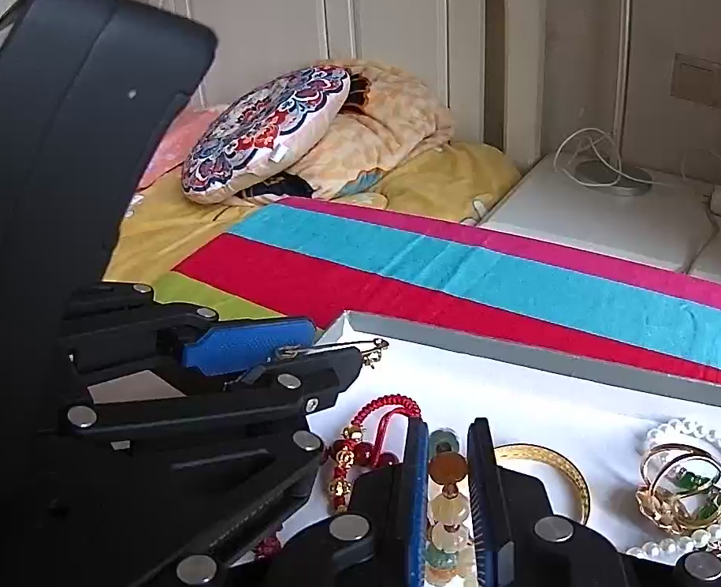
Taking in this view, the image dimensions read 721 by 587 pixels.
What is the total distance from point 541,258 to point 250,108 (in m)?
0.77

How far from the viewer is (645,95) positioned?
2.514ft

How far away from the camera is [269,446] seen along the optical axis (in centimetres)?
10.8

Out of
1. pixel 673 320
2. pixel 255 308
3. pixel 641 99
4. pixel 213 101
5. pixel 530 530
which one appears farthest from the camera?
pixel 213 101

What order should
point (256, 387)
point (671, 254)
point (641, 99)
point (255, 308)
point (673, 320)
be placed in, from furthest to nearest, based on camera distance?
1. point (641, 99)
2. point (671, 254)
3. point (255, 308)
4. point (673, 320)
5. point (256, 387)

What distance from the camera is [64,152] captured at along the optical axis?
48mm

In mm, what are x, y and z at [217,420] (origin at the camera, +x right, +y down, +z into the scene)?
(-35, 30, 111)

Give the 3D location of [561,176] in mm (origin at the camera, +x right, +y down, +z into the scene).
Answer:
(359, -218, 813)

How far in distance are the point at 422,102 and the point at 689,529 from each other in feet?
3.10

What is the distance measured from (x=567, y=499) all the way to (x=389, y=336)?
0.13 metres

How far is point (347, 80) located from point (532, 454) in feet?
2.72

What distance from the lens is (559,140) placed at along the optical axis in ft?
3.00

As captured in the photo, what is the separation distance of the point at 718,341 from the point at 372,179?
70.2 centimetres

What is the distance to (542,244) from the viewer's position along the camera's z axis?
14.18 inches

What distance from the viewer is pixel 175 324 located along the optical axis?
0.15m

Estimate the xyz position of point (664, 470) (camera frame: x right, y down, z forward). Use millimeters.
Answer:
(130, 77, 170)

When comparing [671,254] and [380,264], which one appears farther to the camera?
[671,254]

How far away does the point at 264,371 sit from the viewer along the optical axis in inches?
5.56

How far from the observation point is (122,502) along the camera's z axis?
7.5cm

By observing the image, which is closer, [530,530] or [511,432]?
[530,530]

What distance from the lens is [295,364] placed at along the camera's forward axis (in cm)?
15.1

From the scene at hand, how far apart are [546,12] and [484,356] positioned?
861 millimetres

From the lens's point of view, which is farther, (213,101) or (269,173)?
(213,101)
